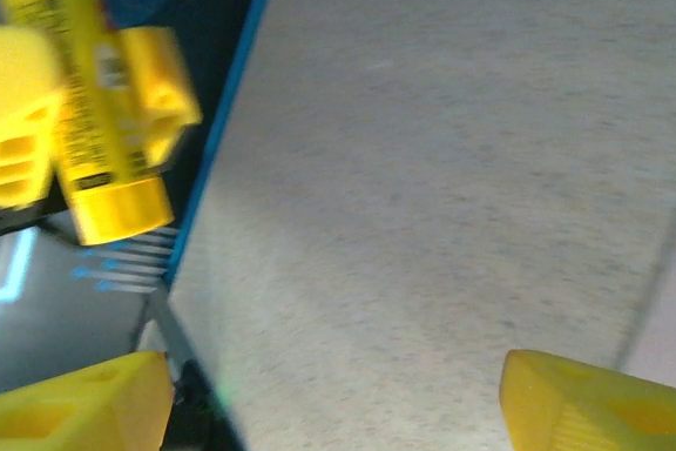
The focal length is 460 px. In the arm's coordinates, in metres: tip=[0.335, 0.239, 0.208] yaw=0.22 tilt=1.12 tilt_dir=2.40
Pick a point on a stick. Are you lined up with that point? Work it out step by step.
Stick: pixel (81, 116)
Where the gripper would land if it went straight down: (662, 376)
Offset right in the picture ≈ -0.049 m
Offset up in the picture ≈ 0.065 m
Picture right, in the arm's axes = (cos(yaw), sin(yaw)) = (cos(0.22), sin(0.22)) = (0.976, 0.218)
Picture up, in the arm's axes = (-sin(yaw), cos(yaw)) = (-0.218, 0.976)
Move = offset right · picture right + offset up · picture up = -0.049 · (0.976, 0.218) + 0.065 · (-0.218, 0.976) = (-0.062, 0.053) m
New position = tip + move = (0.335, 0.239) + (-0.062, 0.053) = (0.273, 0.292) m
Length of the move = √((-0.062)² + 0.053²) = 0.082 m
Lined up (within 0.02 m)? 0.082 ≥ 0.02, so no
